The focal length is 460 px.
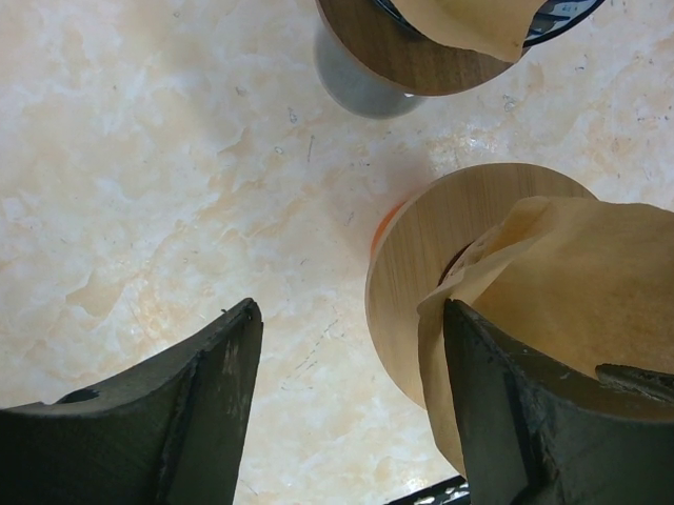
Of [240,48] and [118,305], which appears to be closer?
[240,48]

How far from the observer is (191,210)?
1.060 feet

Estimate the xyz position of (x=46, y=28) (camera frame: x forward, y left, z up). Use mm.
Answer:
(300, 189, 146)

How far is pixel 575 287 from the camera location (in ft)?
0.533

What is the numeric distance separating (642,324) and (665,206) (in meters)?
0.246

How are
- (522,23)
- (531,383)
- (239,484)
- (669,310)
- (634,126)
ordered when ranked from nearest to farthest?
(531,383) → (522,23) → (669,310) → (634,126) → (239,484)

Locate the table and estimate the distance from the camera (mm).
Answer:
(108, 158), 314 mm

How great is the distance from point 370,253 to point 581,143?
0.579 feet

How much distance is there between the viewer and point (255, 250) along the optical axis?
33.0cm

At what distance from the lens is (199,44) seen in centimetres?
30.6

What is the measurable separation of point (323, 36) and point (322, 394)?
260mm

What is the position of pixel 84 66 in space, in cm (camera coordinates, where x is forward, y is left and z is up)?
(30.4, 16.7, 12.3)

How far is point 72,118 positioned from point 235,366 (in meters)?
0.275

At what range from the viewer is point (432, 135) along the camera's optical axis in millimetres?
323

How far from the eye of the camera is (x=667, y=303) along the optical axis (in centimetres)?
14.6

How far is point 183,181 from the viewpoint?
32.0 centimetres

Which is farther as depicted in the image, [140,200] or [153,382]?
[140,200]

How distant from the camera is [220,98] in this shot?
31.2 cm
